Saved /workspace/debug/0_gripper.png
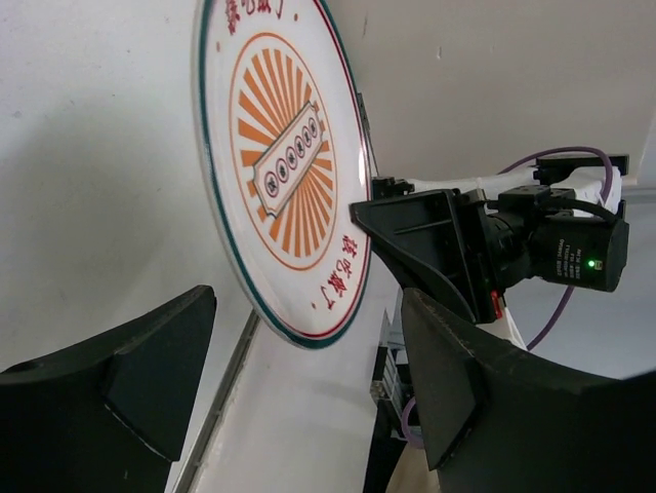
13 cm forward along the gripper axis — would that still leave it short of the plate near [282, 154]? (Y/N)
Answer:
N
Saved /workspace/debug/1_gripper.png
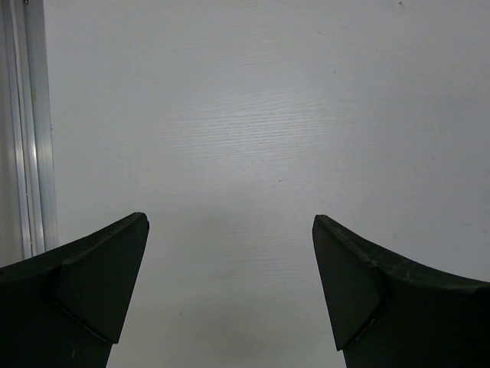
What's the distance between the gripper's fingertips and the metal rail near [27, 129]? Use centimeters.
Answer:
The metal rail near [27, 129] sits 39.8 cm from the gripper's fingertips.
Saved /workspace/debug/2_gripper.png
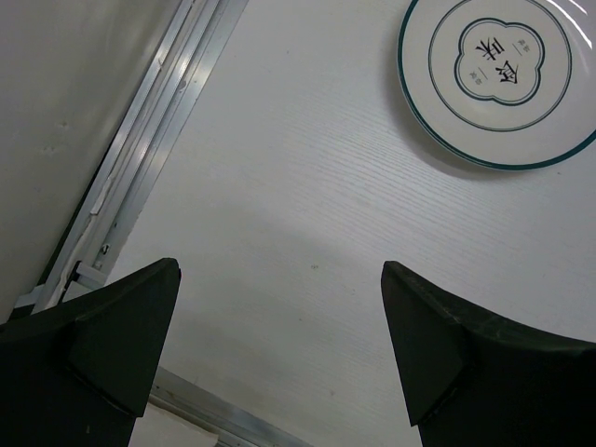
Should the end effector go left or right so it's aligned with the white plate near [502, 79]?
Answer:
The side of the gripper that the white plate near [502, 79] is on is the right.
